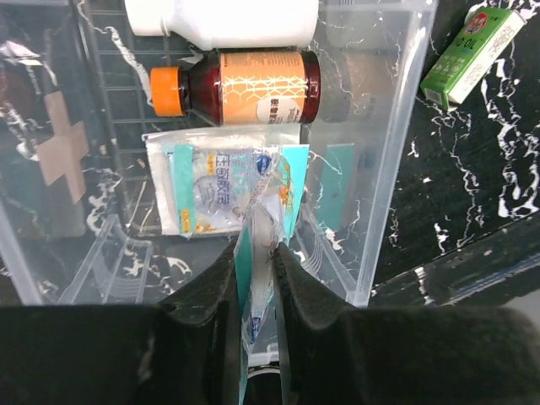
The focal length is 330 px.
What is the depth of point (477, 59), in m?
0.209
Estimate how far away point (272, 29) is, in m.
0.178
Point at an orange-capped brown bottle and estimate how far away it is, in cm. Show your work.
Position in the image: (245, 88)
Edges: (152, 87), (320, 87)
Apparent span = 320 - 152 = 168 px
Actual span ≈ 9.7 cm
Depth = focal length · actual span / apparent span = 330 · 9.7 / 168 = 19.1 cm
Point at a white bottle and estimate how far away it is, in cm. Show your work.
Position in the image: (213, 24)
Edges: (131, 25), (315, 25)
Apparent span = 315 - 131 = 184 px
Actual span ≈ 9.8 cm
Depth = focal length · actual span / apparent span = 330 · 9.8 / 184 = 17.6 cm
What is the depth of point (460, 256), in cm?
34.5
